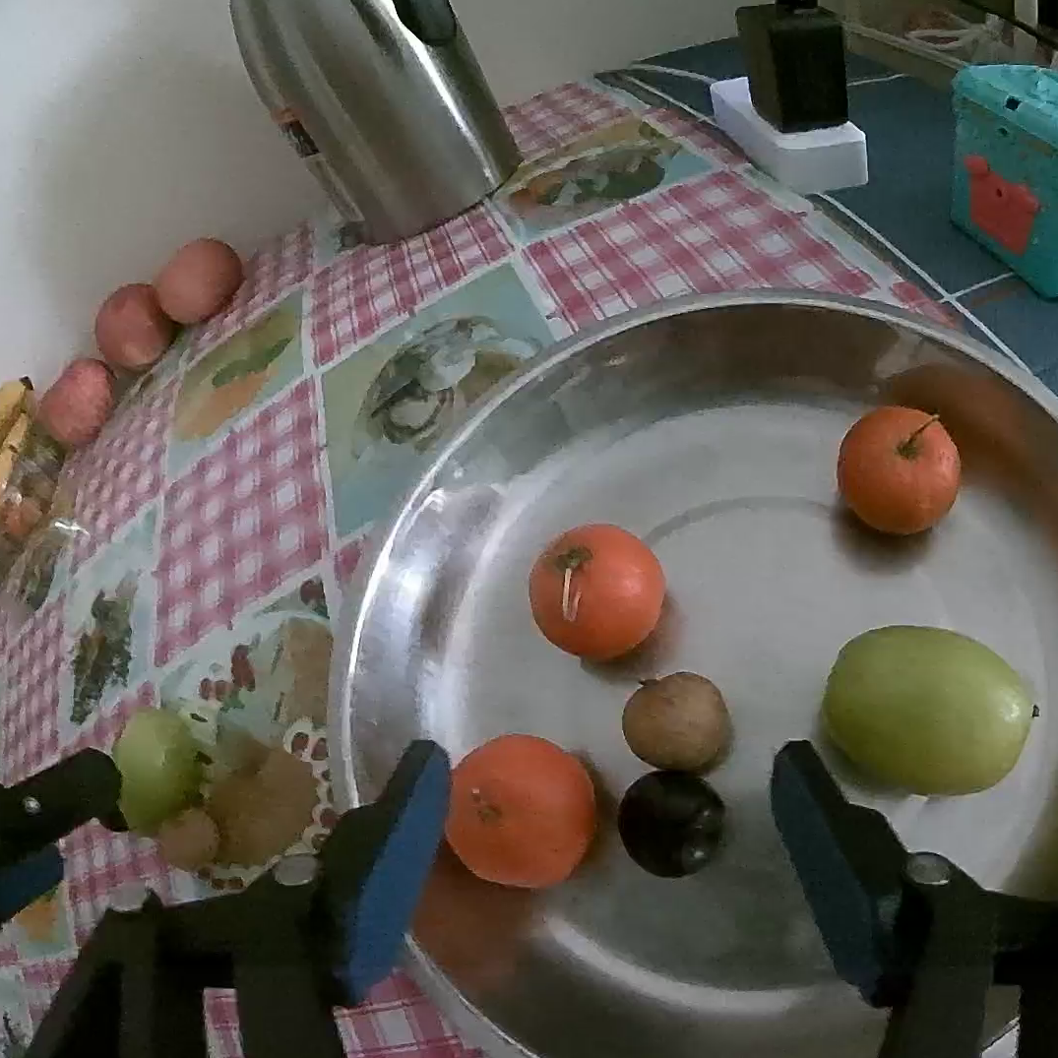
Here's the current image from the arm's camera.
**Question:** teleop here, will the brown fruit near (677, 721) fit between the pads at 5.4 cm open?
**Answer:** Yes.

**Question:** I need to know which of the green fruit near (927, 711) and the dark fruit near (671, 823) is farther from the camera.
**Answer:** the dark fruit

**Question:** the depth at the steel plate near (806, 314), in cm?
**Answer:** Maybe 16.7 cm.

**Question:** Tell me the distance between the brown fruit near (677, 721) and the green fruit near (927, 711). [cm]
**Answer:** It's about 5.7 cm.

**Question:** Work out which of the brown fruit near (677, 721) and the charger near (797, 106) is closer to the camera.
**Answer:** The brown fruit is closest.

